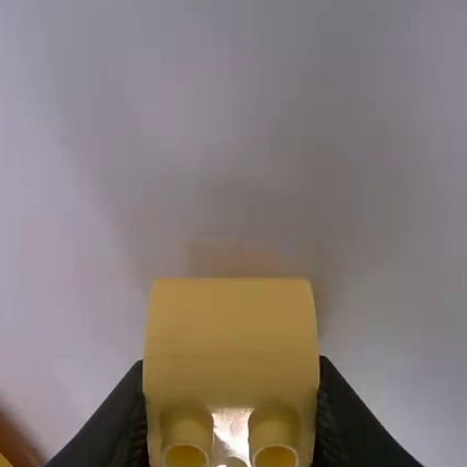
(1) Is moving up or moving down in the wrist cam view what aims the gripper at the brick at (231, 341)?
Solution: up
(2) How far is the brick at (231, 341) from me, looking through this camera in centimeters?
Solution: 7.7
